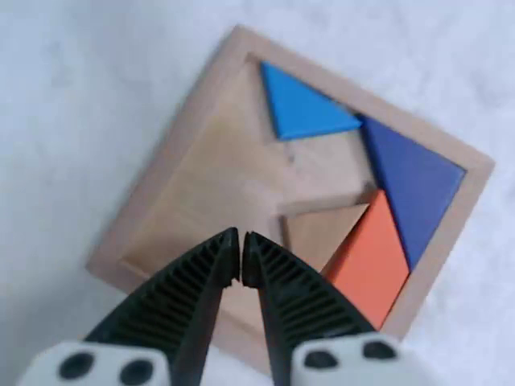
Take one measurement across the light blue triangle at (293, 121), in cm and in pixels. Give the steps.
Physical size ≈ 2.5 cm
Edge pixels: (283, 140), (313, 88)
Size in the image = √((313 − 283)² + (140 − 88)²) = 60 px
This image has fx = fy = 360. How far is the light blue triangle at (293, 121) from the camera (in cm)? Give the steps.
Depth = focal length × physical size / size in the image = 360 × 2.5 / 60 = 15.0 cm
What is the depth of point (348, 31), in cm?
16.7
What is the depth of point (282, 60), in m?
0.159
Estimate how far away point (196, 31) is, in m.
0.168
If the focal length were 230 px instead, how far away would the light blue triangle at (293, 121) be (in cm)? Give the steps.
Depth = focal length × physical size / size in the image = 230 × 2.5 / 60 = 9.6 cm
